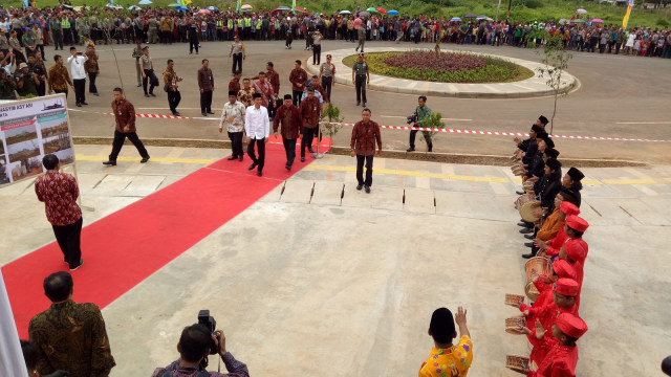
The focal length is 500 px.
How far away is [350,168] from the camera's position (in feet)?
37.0

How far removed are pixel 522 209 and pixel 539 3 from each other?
168 feet

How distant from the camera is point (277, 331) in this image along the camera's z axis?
6105 millimetres

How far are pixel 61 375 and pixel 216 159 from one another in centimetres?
841

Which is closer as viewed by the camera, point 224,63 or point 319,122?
point 319,122

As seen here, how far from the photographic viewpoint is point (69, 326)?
4113mm

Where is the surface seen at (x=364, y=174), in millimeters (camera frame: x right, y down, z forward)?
(641, -315, 11203)

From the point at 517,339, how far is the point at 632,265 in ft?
10.2

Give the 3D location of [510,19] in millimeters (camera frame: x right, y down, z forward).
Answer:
(14424, -13991, 41625)

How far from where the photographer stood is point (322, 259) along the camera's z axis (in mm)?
7719

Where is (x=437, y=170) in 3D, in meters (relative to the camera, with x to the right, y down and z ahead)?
(2.31, -0.41, 11.38)

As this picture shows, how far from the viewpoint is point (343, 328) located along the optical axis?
20.3 ft

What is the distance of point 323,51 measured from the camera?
1102 inches

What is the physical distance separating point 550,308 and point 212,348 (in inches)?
136

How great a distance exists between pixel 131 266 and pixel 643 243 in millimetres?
8295

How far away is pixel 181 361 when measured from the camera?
11.5 ft

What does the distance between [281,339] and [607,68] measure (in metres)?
26.8

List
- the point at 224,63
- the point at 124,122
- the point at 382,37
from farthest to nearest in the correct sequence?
the point at 382,37, the point at 224,63, the point at 124,122

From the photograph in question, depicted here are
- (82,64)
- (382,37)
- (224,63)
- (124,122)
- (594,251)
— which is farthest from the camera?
(382,37)

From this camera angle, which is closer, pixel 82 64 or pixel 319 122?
pixel 319 122

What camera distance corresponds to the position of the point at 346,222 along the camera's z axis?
8.90 m

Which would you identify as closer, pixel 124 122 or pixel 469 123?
pixel 124 122

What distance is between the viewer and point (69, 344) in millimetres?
4168
